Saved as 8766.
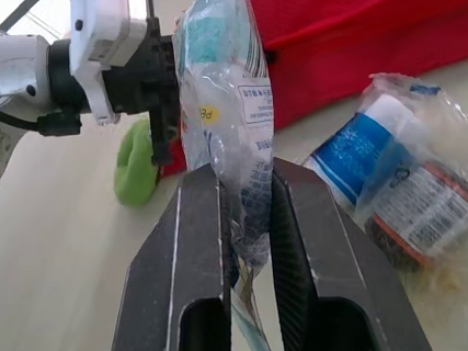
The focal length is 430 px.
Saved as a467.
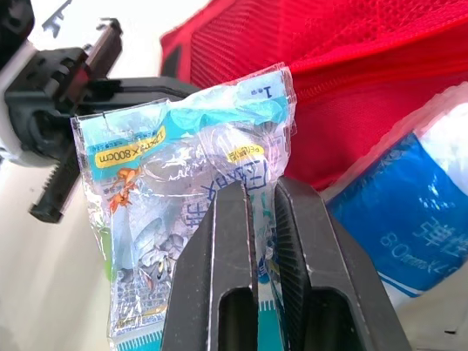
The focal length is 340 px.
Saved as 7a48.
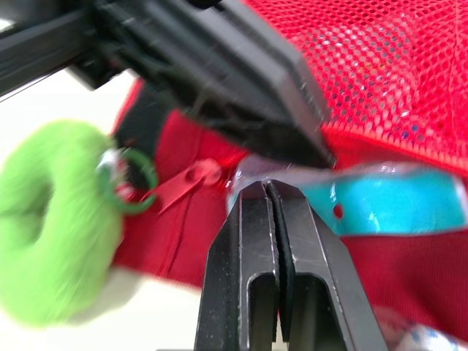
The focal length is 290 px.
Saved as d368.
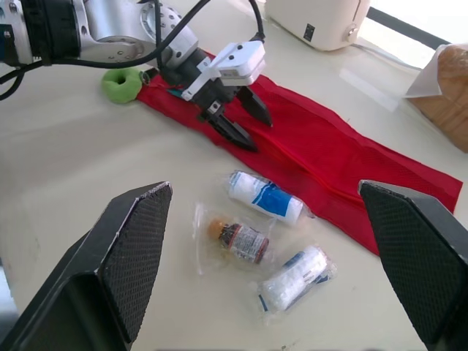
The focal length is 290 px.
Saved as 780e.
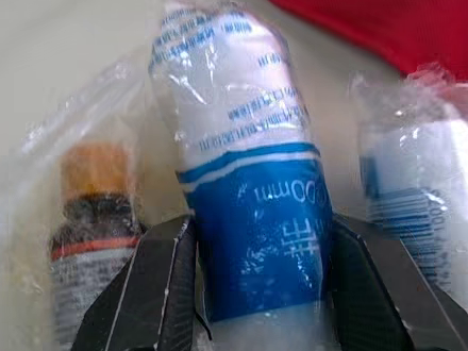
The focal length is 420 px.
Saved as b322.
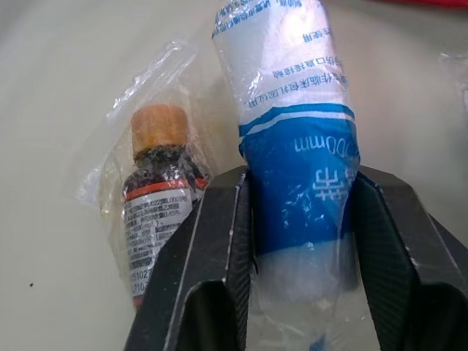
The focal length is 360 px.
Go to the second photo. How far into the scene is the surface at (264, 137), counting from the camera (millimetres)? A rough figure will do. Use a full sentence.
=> The range from the camera to the surface at (264, 137) is 104 mm.
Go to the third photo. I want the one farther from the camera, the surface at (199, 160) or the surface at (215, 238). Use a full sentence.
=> Of the surface at (199, 160) and the surface at (215, 238), the more distant from the viewpoint is the surface at (199, 160).
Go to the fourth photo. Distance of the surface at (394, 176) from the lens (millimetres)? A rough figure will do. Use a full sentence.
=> The distance from the camera to the surface at (394, 176) is 384 mm.
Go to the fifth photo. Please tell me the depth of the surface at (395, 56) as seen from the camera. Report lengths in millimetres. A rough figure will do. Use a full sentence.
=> From the lens, the surface at (395, 56) is about 121 mm away.
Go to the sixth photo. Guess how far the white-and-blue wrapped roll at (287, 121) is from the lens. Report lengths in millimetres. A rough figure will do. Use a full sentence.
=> Looking through the camera, the white-and-blue wrapped roll at (287, 121) is about 83 mm away.
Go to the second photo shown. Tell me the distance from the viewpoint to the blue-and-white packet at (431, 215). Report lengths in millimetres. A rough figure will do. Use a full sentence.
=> The camera is separated from the blue-and-white packet at (431, 215) by 92 mm.
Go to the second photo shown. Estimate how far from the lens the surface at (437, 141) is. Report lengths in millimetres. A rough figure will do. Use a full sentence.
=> From the lens, the surface at (437, 141) is about 92 mm away.
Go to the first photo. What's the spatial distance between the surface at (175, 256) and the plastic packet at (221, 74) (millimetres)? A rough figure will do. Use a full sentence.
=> The distance of the surface at (175, 256) from the plastic packet at (221, 74) is about 42 mm.
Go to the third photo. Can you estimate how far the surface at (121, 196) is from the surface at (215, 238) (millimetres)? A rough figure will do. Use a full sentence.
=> distance from the surface at (215, 238) to the surface at (121, 196) is roughly 58 mm
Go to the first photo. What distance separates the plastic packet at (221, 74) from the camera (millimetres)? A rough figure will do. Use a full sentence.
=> In camera coordinates, the plastic packet at (221, 74) has a depth of 88 mm.
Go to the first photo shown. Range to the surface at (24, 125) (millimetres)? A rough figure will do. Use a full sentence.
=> Looking through the camera, the surface at (24, 125) is about 242 mm away.
